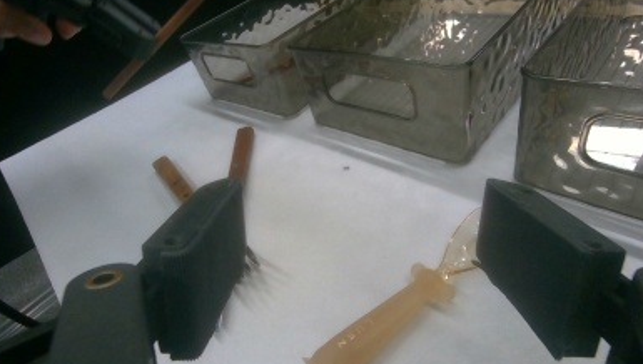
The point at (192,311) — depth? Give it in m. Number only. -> 0.070
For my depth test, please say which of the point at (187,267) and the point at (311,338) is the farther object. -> point at (311,338)
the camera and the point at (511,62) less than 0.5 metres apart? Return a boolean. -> true
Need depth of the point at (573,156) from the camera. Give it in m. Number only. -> 0.187
